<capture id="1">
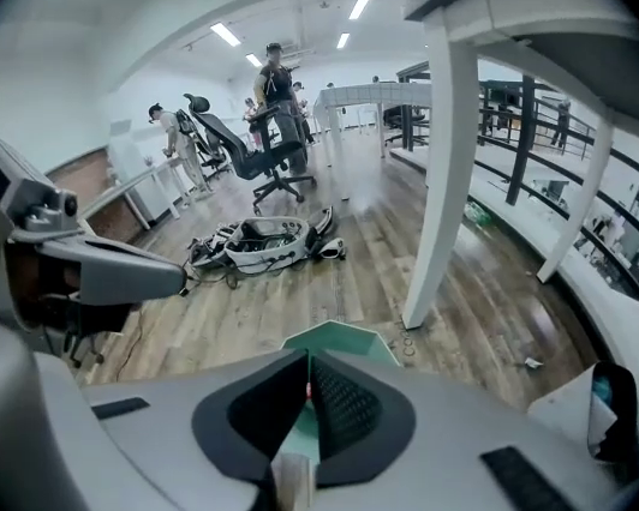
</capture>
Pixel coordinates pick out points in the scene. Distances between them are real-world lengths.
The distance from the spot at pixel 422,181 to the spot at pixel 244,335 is 1569 millimetres.
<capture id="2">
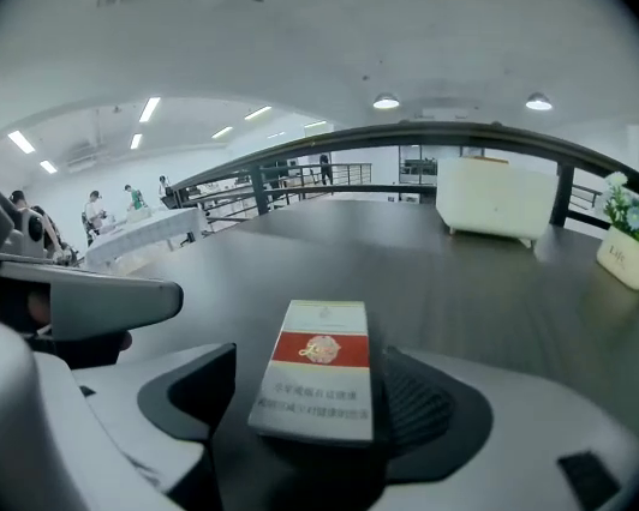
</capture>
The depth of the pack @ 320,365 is 84 millimetres.
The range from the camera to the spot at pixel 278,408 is 64 millimetres.
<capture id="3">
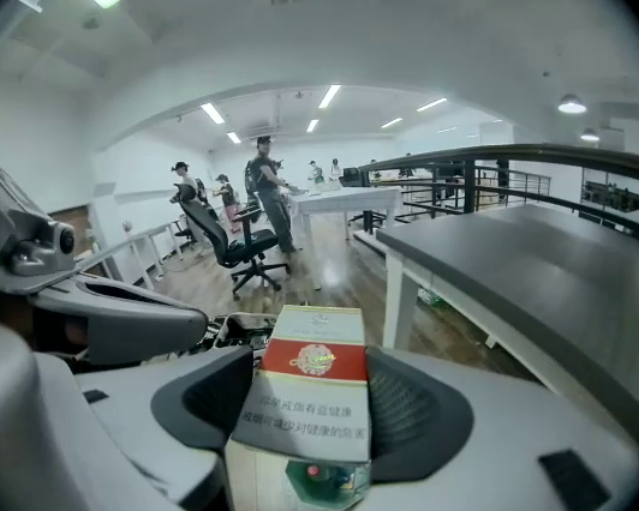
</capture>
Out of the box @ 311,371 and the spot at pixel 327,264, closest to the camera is the box @ 311,371.
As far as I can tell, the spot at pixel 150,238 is 2253 millimetres from the camera.
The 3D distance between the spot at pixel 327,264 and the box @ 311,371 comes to 1792 millimetres.
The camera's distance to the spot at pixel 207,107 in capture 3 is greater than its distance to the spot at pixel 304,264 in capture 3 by 526 millimetres.
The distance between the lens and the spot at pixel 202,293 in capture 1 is 846 millimetres.
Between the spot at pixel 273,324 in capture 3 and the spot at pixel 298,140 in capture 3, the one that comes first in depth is the spot at pixel 273,324 in capture 3.
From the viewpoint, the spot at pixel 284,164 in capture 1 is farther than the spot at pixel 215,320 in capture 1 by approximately 721 millimetres.
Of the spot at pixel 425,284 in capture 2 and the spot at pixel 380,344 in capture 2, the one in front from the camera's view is the spot at pixel 380,344 in capture 2.
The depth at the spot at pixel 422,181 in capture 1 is 1298 millimetres.
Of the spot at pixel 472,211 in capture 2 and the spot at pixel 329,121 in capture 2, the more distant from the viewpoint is the spot at pixel 329,121 in capture 2.
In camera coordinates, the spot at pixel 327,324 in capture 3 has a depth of 104 millimetres.
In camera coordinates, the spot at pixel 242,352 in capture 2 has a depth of 132 millimetres.
